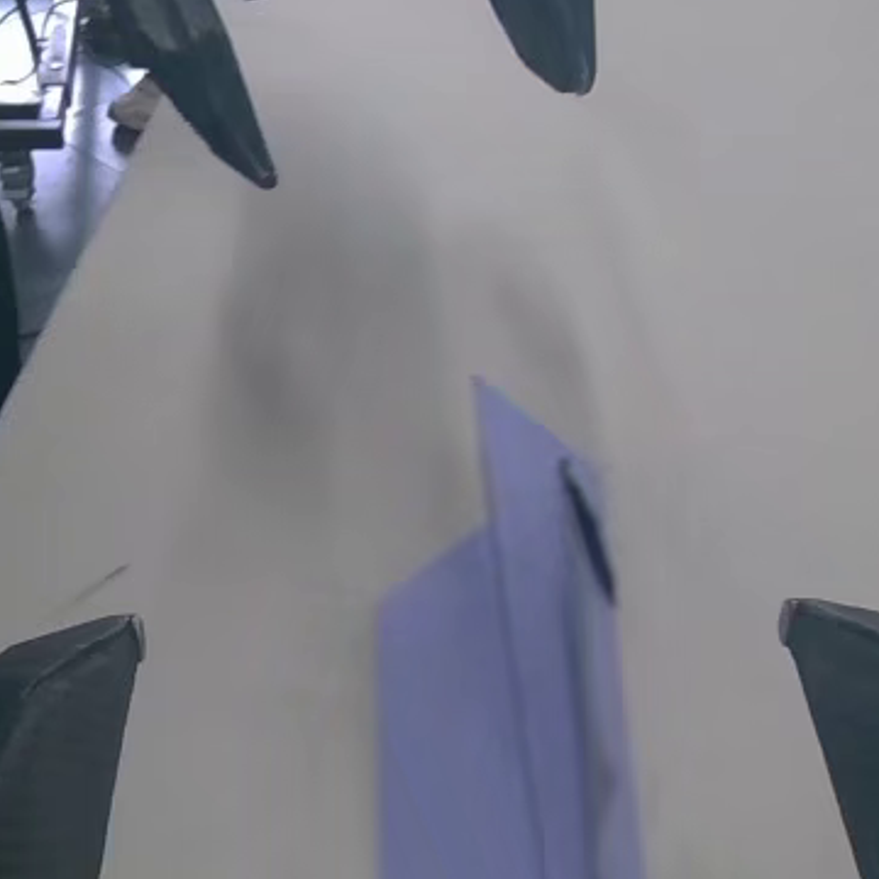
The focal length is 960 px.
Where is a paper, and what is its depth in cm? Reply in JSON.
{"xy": [511, 853], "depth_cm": 17.8}
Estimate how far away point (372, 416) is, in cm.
25.2
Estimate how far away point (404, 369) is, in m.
0.265
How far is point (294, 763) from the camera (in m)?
0.188
